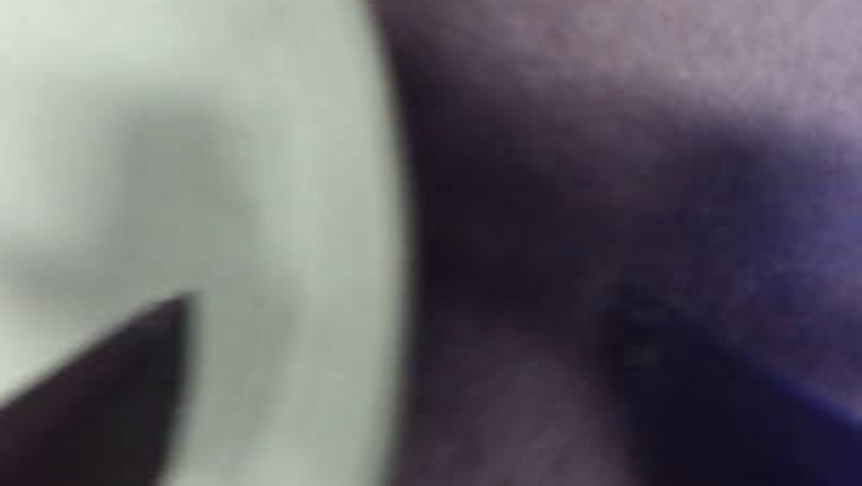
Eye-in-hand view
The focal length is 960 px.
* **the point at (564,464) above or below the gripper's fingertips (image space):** below
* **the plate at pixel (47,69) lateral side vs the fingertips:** left
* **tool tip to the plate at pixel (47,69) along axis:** 0.048 meters
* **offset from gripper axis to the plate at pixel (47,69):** left by 0.062 meters and up by 0.021 meters
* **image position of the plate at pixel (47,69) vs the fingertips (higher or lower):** higher
